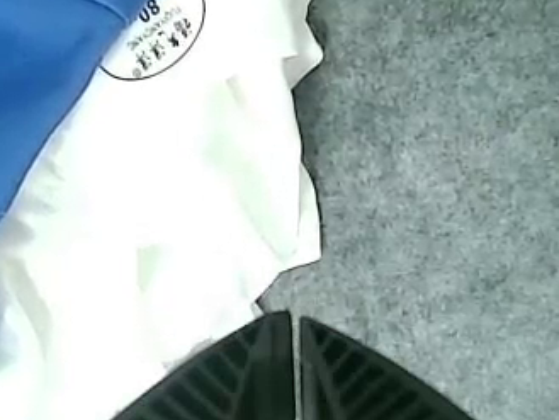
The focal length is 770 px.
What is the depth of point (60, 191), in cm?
19.7
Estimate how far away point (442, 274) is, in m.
0.23
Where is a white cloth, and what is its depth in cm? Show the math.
Pixel: (163, 206)
Edges: (30, 172), (257, 298)
Size in the image = sqrt((257 - 30)**2 + (298 - 172)**2) = 260 px
Real size ~ 6.7 cm
Depth = focal length * real size / size in the image = 770 * 6.7 / 260 = 19.8 cm
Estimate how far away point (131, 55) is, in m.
0.19
